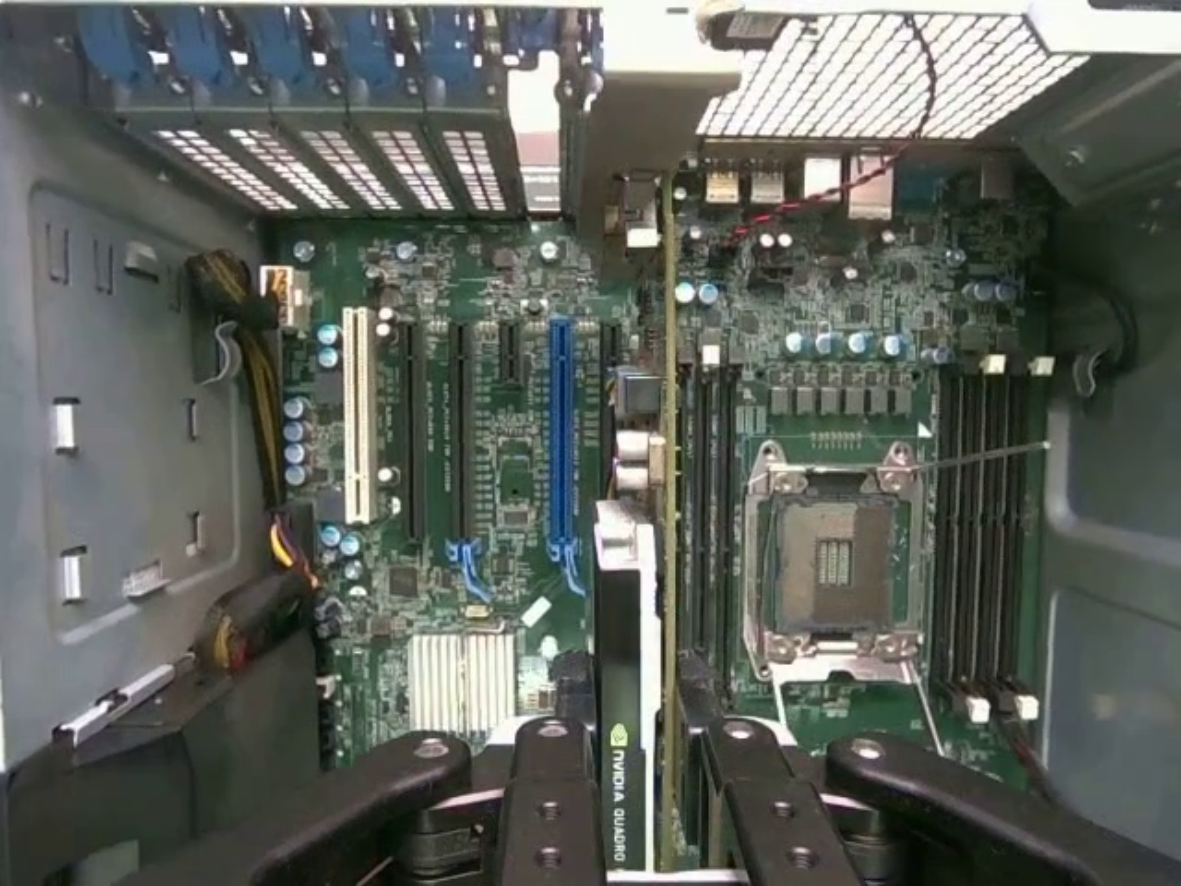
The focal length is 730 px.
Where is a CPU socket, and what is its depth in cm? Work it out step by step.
Location: (831, 530)
Endpoints: (834, 466), (834, 672)
Size in pixels = 672 - 466 = 206 px
Actual size ≈ 8.6 cm
Depth = focal length · actual size / size in pixels = 730 · 8.6 / 206 = 30.5 cm
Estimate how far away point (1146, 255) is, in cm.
25.6
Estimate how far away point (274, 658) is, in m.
0.252
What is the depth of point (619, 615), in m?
0.132
